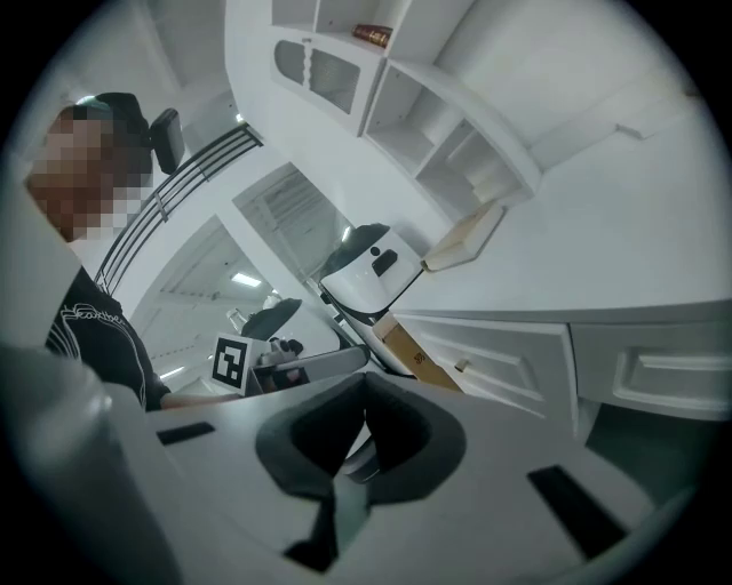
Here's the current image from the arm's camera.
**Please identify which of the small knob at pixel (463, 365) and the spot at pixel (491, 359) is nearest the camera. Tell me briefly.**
The spot at pixel (491, 359) is closest.

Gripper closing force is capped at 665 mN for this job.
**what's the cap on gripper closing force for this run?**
The gripper closing force is capped at 665 mN.

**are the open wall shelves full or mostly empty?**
The open wall shelves are mostly empty.

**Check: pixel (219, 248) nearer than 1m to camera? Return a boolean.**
False

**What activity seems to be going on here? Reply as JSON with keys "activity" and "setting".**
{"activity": "person working with handheld gripper equipment, likely recording a manipulation demo", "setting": "room with white cabinets and shelves"}

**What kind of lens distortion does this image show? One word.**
Fisheye

